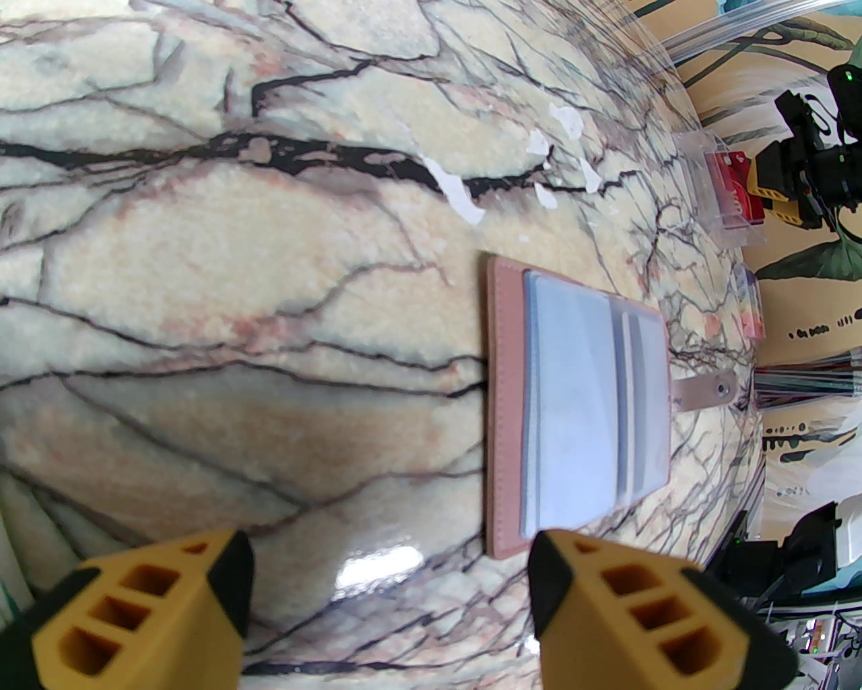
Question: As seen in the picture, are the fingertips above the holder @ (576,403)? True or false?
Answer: False

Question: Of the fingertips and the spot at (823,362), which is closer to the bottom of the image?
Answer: The fingertips

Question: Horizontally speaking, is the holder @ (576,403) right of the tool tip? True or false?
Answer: True

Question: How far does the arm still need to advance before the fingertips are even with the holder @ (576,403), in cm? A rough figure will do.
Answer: 6 cm

